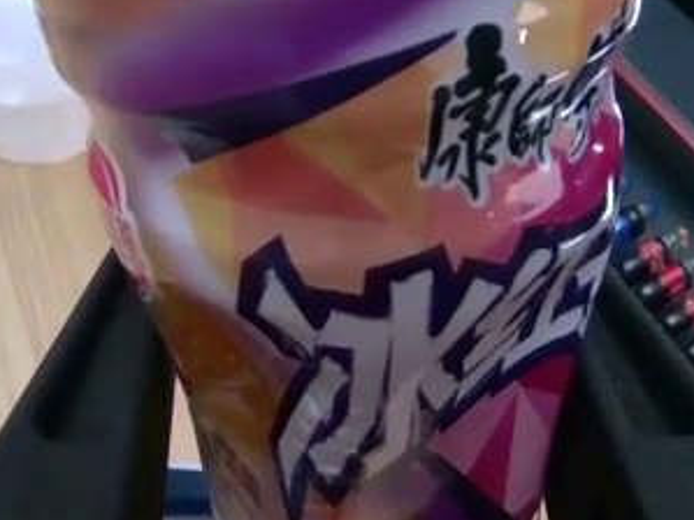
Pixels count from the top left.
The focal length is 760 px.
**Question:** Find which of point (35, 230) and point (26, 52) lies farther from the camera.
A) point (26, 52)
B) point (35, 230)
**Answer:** B

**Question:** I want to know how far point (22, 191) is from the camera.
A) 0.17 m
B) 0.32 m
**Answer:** B

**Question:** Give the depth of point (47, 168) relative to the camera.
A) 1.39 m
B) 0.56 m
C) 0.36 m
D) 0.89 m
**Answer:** C

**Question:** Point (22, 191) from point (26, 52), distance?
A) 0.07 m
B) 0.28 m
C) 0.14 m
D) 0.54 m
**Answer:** A

